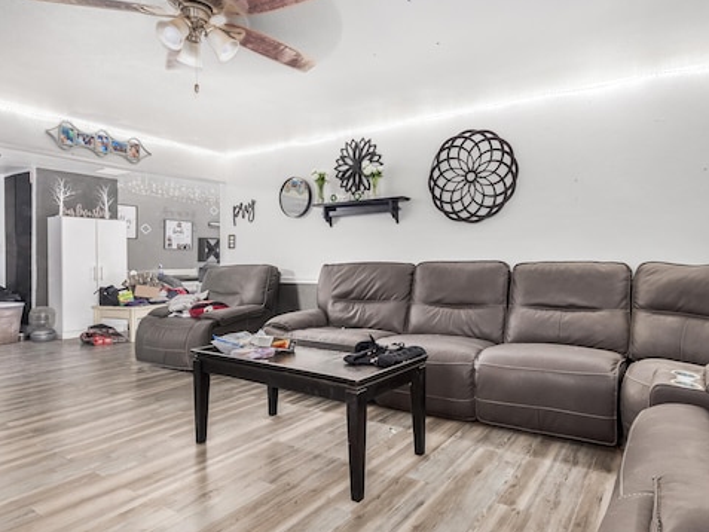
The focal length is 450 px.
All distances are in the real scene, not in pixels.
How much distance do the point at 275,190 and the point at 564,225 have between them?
125 inches

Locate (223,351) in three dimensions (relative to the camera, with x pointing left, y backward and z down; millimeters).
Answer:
(709, -2589, 472)

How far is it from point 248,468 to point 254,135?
3.53 m

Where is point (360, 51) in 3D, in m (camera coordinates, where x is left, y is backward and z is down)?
(-0.05, -2.76, -1.31)

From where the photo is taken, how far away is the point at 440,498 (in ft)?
6.27

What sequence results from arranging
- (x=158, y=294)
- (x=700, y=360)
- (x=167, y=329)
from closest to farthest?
(x=700, y=360) < (x=167, y=329) < (x=158, y=294)

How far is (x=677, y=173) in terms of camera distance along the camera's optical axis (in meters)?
2.83

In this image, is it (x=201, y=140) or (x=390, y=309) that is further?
(x=201, y=140)

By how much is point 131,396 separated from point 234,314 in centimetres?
112

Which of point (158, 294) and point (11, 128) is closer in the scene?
point (11, 128)

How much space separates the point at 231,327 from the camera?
442 cm

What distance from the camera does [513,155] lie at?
3.51 meters

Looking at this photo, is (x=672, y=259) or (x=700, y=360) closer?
(x=700, y=360)

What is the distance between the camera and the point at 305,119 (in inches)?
166

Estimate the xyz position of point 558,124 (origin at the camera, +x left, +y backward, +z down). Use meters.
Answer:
(-1.57, -3.31, -1.09)

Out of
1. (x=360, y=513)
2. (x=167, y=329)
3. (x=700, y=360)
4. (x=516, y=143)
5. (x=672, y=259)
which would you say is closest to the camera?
(x=360, y=513)

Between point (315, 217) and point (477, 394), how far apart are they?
2.76m

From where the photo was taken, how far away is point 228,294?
197 inches

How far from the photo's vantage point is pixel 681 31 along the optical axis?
235cm

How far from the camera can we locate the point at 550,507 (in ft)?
5.90

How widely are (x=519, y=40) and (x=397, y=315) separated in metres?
2.20

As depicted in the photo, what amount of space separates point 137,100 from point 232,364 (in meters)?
2.53

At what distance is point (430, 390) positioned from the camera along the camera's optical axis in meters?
2.86
